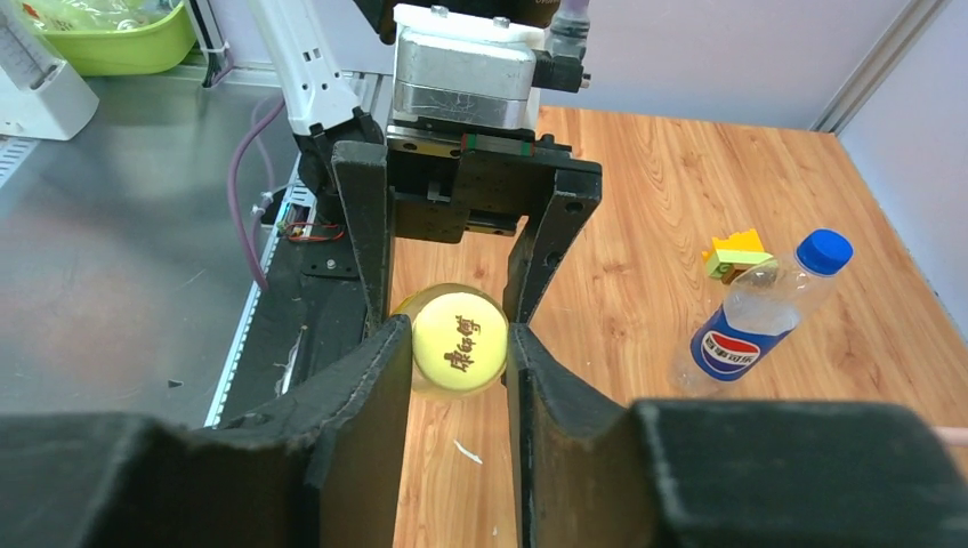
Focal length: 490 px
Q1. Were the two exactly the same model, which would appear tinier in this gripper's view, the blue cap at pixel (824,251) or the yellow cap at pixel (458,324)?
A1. the blue cap

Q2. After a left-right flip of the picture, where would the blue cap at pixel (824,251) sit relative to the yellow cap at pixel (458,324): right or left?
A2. left

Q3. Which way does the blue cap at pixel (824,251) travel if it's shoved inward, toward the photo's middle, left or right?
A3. left

